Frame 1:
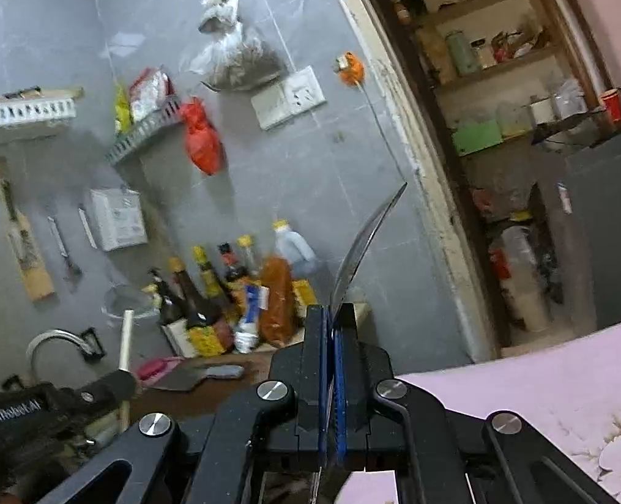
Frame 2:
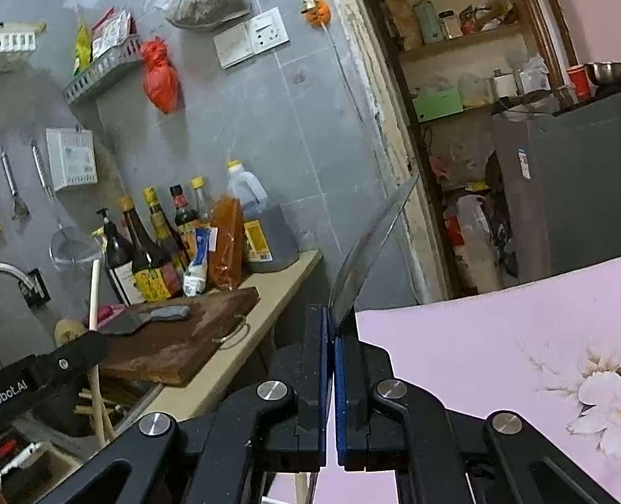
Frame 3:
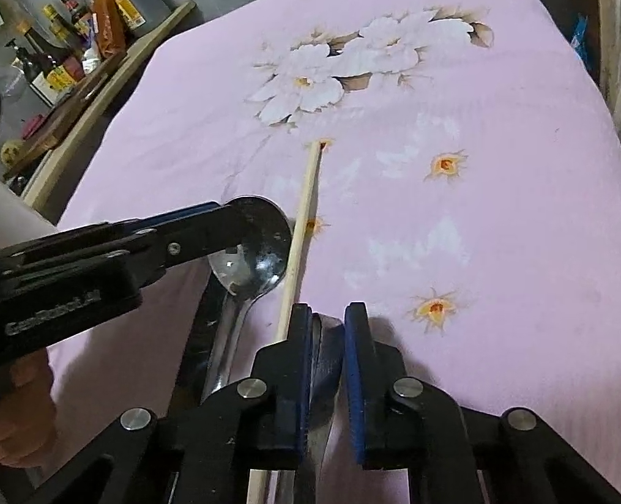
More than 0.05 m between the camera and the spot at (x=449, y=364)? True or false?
true
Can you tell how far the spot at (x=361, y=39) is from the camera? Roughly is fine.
From where the picture was taken, the spot at (x=361, y=39) is about 0.25 m away.
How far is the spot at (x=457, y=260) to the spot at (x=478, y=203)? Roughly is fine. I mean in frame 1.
Taking depth into account, the spot at (x=457, y=260) and the spot at (x=478, y=203) are 1.04 m apart.
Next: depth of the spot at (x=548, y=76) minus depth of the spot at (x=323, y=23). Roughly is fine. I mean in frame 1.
The spot at (x=548, y=76) is more remote from the camera than the spot at (x=323, y=23) by 0.85 m.
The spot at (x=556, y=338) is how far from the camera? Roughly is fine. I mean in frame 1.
Seen from the camera, the spot at (x=556, y=338) lies at a depth of 1.42 m.
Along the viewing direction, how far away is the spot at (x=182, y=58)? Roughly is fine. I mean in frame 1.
Looking through the camera, the spot at (x=182, y=58) is about 0.86 m away.
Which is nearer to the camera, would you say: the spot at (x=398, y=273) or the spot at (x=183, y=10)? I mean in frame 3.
From the camera's viewpoint, the closer of the spot at (x=398, y=273) and the spot at (x=183, y=10) is the spot at (x=398, y=273).
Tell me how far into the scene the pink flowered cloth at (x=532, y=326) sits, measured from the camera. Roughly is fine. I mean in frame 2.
The pink flowered cloth at (x=532, y=326) has a depth from the camera of 0.36 m.
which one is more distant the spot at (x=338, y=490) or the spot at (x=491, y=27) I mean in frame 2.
Ranking the spot at (x=338, y=490) and the spot at (x=491, y=27) by depth, the farther comes out as the spot at (x=491, y=27).
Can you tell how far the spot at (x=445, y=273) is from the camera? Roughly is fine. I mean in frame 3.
The camera is separated from the spot at (x=445, y=273) by 0.13 m.
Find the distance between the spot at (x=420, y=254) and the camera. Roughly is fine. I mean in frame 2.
The distance between the camera and the spot at (x=420, y=254) comes out to 0.80 m.
